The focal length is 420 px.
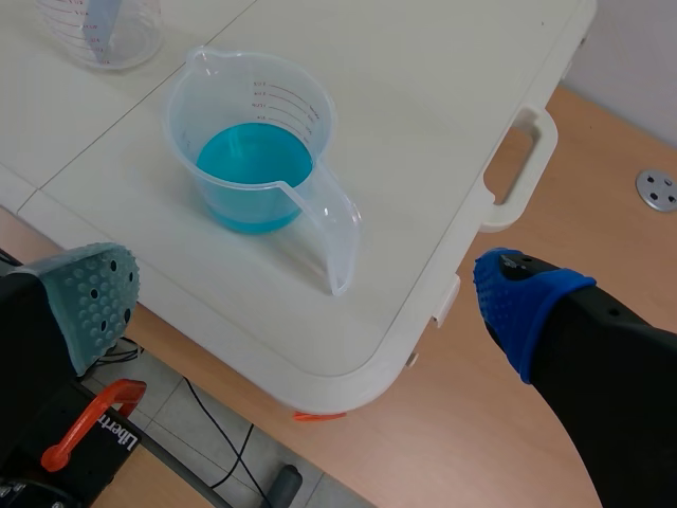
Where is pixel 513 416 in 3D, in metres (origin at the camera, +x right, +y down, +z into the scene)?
(0.204, 0.199, 0.496)

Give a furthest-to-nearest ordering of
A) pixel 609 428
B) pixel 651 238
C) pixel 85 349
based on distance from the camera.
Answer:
pixel 651 238 > pixel 85 349 > pixel 609 428

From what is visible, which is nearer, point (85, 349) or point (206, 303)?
point (85, 349)

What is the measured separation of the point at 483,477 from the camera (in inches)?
18.59

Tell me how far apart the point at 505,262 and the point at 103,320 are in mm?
97

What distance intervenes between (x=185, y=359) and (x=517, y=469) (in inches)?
15.96

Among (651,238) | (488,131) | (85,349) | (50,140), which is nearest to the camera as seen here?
(85,349)

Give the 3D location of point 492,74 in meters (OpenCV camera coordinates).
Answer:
(0.137, -0.164, 0.380)

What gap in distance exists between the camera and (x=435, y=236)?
314 mm

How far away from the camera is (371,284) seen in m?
0.293

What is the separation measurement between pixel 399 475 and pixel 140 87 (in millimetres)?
462

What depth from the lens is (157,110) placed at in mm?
316

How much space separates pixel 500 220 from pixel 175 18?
325 millimetres

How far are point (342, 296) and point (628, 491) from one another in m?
0.225

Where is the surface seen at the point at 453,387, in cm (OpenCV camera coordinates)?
(13.1, 16.4, 49.8)

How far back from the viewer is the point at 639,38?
609 millimetres

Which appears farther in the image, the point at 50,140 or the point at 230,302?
the point at 50,140

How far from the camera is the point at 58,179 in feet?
0.935

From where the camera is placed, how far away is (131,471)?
0.408 metres

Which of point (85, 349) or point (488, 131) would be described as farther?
point (488, 131)

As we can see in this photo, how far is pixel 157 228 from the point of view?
283 mm

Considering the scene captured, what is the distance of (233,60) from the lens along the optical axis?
0.245m

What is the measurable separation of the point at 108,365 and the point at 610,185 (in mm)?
1231
